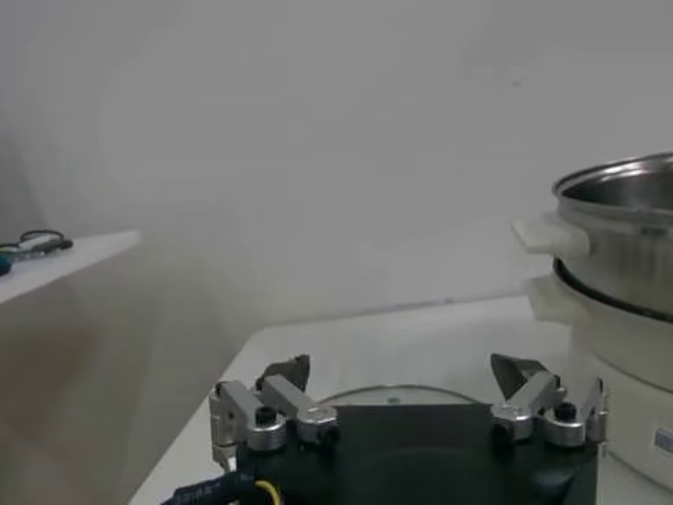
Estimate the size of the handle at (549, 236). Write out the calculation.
Physical size ≈ 5.1 cm
Opposite edges: (518, 236), (587, 236)
Apparent size = 587 − 518 = 69 px
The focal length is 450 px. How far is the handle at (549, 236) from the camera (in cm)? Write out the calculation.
Depth = focal length × physical size ÷ apparent size = 450 × 5.1 ÷ 69 = 33.3 cm
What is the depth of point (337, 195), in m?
0.71
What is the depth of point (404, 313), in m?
0.74
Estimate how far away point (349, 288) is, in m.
0.76
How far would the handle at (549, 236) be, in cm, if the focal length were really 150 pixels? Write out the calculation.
Depth = focal length × physical size ÷ apparent size = 150 × 5.1 ÷ 69 = 11.1 cm
